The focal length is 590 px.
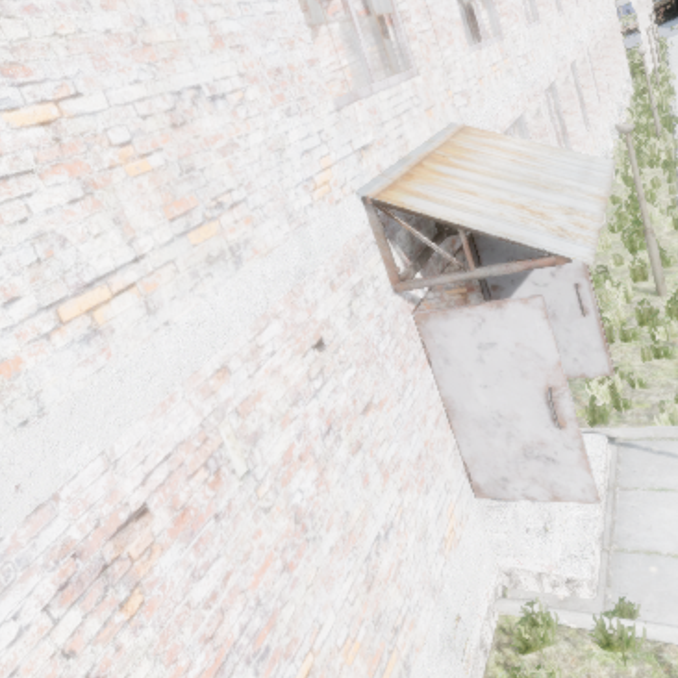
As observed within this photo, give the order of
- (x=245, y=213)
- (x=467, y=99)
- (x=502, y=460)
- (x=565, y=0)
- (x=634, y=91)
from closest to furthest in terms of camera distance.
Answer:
(x=245, y=213) → (x=502, y=460) → (x=467, y=99) → (x=565, y=0) → (x=634, y=91)

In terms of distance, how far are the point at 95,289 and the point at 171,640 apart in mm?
1742

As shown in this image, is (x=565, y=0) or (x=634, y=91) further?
(x=634, y=91)

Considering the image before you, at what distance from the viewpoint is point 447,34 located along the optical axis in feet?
24.1

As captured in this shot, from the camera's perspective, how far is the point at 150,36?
3198mm

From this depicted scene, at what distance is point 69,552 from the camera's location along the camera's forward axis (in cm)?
251

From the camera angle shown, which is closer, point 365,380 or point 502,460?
point 365,380

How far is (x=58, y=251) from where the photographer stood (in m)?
2.57

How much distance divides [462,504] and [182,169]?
4.46m

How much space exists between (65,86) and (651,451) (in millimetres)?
8069

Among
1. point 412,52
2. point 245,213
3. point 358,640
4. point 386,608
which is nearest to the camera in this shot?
point 245,213

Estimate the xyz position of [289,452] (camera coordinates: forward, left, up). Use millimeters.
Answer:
(3908, 339, -727)

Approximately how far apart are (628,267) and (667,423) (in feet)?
16.6

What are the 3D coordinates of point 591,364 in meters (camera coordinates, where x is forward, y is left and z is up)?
(7.81, -3.10, -0.27)

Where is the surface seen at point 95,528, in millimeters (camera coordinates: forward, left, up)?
(2626, 1101, -842)

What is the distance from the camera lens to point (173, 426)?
10.1 ft

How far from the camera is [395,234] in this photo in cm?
568

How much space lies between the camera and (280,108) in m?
4.25

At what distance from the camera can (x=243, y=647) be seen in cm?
336

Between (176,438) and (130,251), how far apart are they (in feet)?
3.30

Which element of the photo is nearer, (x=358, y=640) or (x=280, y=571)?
(x=280, y=571)

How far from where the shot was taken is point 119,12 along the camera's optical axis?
3012 mm

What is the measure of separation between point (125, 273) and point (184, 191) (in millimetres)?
694
